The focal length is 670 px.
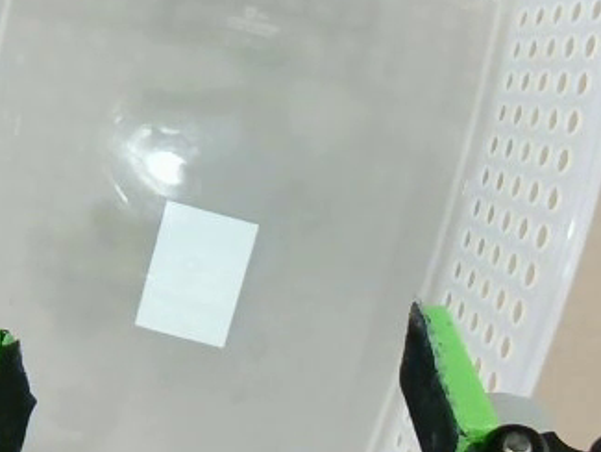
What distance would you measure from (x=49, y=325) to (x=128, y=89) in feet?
0.319

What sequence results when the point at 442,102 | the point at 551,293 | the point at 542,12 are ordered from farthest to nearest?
the point at 442,102
the point at 542,12
the point at 551,293

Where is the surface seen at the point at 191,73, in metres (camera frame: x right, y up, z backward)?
(-0.039, 0.055, -0.238)

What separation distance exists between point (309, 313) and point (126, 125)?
10.1 cm

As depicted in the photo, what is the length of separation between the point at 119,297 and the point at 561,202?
0.533ft

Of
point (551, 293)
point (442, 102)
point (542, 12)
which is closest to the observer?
point (551, 293)

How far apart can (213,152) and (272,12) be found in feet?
0.184

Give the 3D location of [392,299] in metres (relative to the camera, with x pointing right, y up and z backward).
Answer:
(0.037, -0.029, -0.267)

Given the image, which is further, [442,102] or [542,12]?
[442,102]

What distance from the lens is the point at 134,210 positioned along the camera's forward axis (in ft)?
0.804

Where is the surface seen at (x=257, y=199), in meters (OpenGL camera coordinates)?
(-0.016, 0.010, -0.251)

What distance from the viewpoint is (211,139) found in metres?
0.244

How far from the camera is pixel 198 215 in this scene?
0.249 m

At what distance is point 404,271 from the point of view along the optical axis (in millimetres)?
265

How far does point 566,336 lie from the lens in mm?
283

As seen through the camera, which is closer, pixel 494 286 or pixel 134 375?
pixel 494 286

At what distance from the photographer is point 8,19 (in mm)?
223

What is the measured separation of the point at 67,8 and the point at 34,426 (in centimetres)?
17.0

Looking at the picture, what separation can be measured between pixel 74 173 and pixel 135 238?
0.033m

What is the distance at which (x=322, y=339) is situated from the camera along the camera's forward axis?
266 millimetres

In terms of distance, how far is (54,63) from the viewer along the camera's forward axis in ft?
0.753

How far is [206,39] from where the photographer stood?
0.236m
